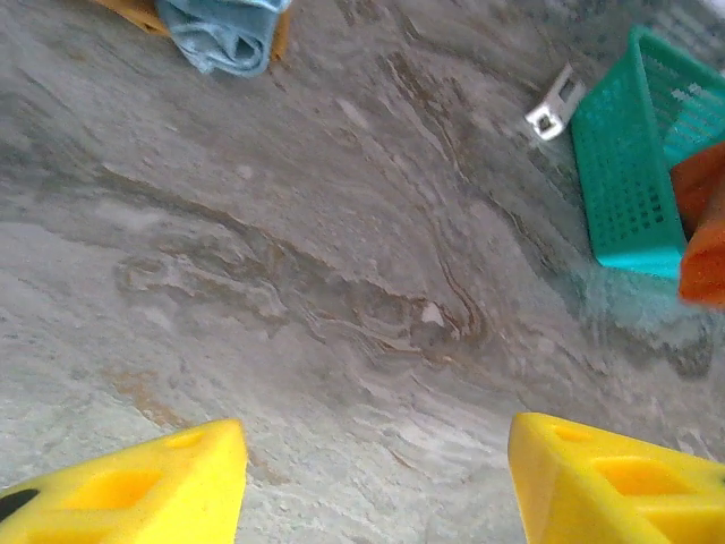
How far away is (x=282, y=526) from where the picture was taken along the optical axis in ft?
0.863

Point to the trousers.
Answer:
(702, 227)

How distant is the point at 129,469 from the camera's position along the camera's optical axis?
7.1 cm

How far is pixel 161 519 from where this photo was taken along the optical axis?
2.32 inches

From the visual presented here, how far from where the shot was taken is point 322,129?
0.351m

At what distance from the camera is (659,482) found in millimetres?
68

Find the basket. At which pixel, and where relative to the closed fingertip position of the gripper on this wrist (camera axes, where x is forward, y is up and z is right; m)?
(623, 170), offset (0.347, 0.137, 0.254)

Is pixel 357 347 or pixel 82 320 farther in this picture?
pixel 357 347

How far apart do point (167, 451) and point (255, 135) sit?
0.282 meters

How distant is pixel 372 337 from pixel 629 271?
36.0 centimetres

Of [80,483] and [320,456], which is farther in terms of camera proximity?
[320,456]

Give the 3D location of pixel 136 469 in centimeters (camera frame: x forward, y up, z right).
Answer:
(7.1, -3.2, -3.7)

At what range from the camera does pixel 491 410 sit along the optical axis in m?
0.362

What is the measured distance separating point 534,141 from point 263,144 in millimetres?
313

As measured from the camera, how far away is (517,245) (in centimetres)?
43.0

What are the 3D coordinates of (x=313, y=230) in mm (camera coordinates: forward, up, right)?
(324, 31, -40)

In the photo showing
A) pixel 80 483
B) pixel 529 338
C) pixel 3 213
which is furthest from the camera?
pixel 529 338

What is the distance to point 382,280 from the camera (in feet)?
1.124

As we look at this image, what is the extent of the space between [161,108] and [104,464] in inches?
10.93
